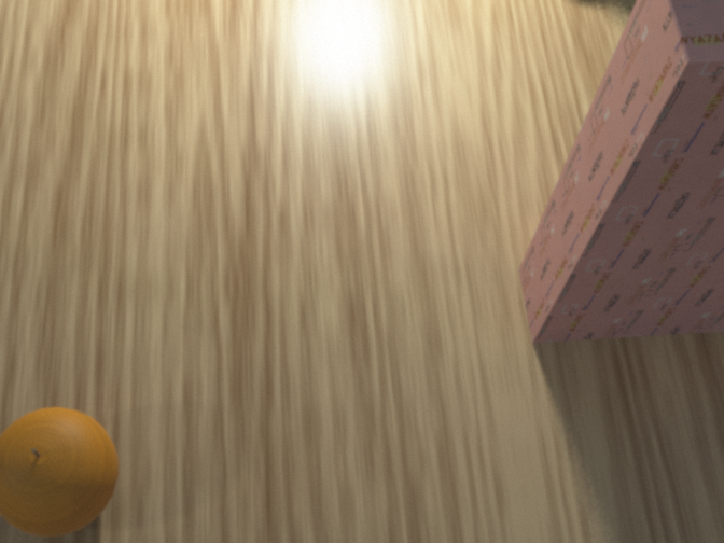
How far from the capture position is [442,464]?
59.5cm

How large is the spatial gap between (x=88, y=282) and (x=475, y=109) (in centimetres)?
32.0

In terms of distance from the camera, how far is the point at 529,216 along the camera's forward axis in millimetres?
681

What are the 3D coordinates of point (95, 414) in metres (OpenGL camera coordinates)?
(-0.174, -0.093, -0.598)

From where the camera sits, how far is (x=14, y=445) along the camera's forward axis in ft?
1.700

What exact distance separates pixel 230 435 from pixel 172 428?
0.123 feet

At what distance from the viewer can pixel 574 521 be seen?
1.911ft

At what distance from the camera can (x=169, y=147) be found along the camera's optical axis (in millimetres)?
694

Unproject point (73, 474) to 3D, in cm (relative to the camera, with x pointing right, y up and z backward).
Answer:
(-16.3, -11.5, -51.5)

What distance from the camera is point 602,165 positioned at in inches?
18.83

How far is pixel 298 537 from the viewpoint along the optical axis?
1.868ft

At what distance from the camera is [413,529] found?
0.575 m

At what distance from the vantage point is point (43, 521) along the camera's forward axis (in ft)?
1.690

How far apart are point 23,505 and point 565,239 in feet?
1.132

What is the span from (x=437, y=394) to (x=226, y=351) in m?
0.144

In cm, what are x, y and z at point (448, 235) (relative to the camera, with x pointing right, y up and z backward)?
(6.2, 2.6, -67.1)

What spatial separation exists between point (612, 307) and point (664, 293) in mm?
32
